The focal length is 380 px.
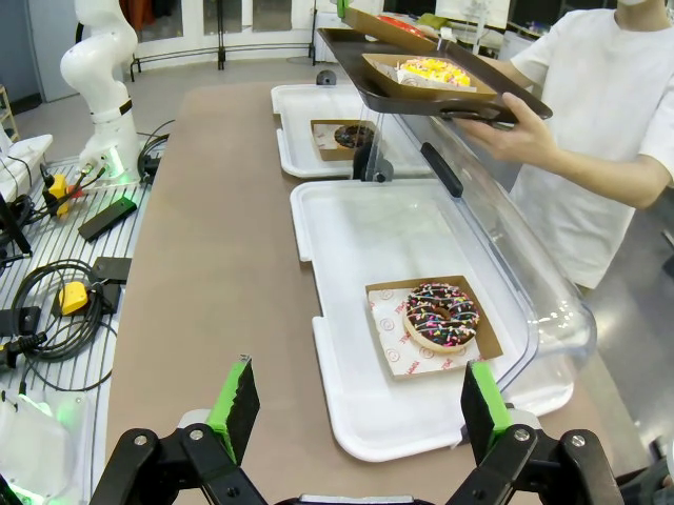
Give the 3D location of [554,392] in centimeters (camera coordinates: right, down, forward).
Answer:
(26.4, 16.1, 39.4)

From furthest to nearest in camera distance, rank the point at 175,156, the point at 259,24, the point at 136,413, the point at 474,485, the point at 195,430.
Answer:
the point at 259,24 → the point at 175,156 → the point at 136,413 → the point at 195,430 → the point at 474,485

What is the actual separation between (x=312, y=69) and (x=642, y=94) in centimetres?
383.0

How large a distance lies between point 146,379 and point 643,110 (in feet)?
2.794

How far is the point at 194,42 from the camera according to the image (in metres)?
3.776

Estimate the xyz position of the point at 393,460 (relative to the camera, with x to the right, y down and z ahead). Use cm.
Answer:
(5.7, 20.6, 35.5)

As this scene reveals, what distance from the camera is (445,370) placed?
1.409 feet

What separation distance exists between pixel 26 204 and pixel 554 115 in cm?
127.4

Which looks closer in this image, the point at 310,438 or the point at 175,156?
the point at 310,438

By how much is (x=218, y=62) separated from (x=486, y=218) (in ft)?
14.200

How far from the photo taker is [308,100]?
946 millimetres

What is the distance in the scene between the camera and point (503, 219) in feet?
1.120

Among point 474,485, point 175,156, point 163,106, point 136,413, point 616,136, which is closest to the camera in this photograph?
point 474,485

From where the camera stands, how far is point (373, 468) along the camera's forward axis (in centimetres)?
34.8

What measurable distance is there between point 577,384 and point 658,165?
1.236ft

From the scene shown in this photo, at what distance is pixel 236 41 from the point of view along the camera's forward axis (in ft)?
12.570

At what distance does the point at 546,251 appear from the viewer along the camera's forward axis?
33.6cm

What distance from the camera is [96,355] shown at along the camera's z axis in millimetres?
557

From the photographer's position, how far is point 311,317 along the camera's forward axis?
479 mm

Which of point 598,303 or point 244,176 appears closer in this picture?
point 244,176

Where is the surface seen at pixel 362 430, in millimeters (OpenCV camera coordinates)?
(26, 176, 369)

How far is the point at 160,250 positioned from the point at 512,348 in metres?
0.517

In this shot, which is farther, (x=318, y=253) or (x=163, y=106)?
(x=163, y=106)
